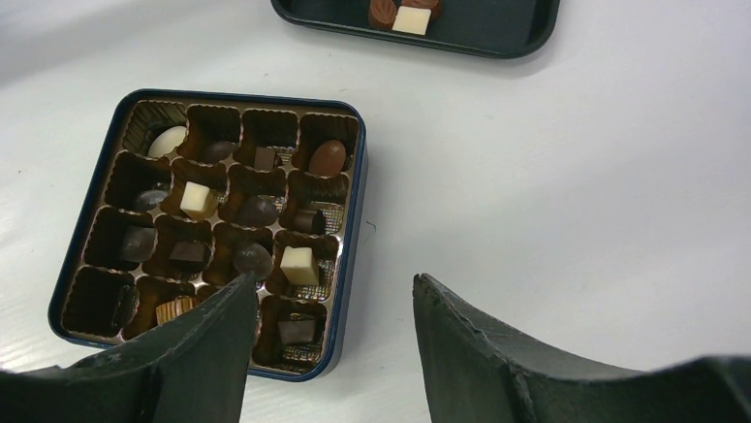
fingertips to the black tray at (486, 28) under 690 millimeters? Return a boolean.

true

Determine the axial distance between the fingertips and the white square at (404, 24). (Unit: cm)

Close to 27.1 centimeters.

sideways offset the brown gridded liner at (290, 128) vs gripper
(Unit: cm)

3.4 centimeters to the left, approximately.

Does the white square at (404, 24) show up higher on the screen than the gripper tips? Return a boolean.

True.

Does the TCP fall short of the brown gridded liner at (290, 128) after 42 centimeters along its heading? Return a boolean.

false

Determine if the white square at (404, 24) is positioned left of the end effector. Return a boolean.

false

